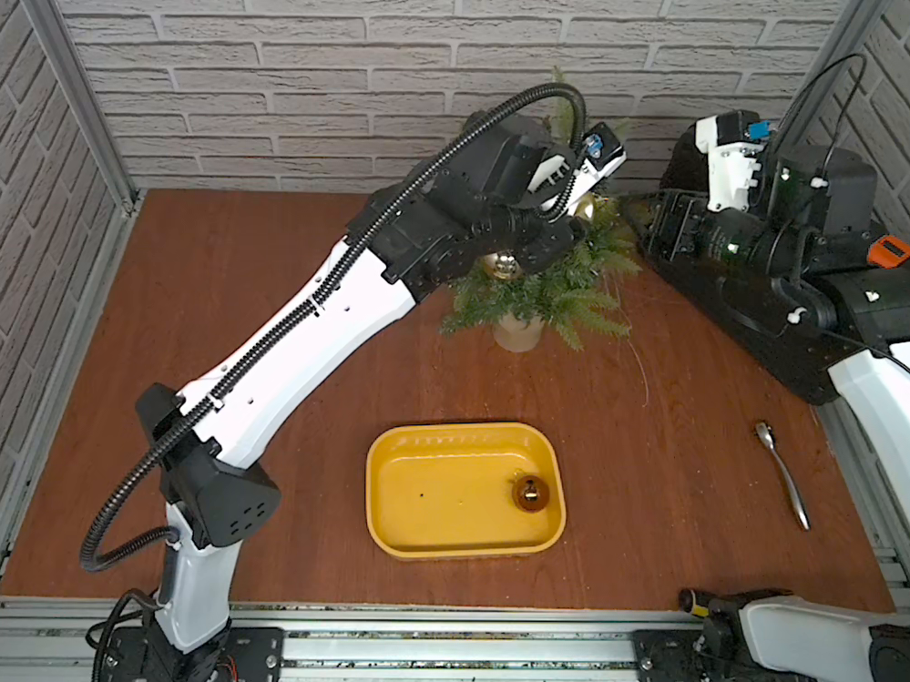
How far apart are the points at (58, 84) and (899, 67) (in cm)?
123.5
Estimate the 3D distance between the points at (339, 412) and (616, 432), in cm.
39.8
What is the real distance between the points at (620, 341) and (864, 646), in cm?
57.4
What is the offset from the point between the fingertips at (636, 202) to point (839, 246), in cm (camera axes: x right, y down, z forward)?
8.8, 5.2, -19.8
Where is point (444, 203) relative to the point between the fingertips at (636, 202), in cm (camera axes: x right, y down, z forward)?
-21.4, 1.7, -17.6
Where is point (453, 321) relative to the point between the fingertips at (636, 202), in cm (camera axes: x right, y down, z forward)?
-18.1, 14.8, 22.9
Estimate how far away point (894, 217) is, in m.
0.915
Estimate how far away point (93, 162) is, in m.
1.160
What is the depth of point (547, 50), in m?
1.047
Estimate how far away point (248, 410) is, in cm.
46.0
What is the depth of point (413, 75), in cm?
108.4
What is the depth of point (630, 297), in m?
1.094
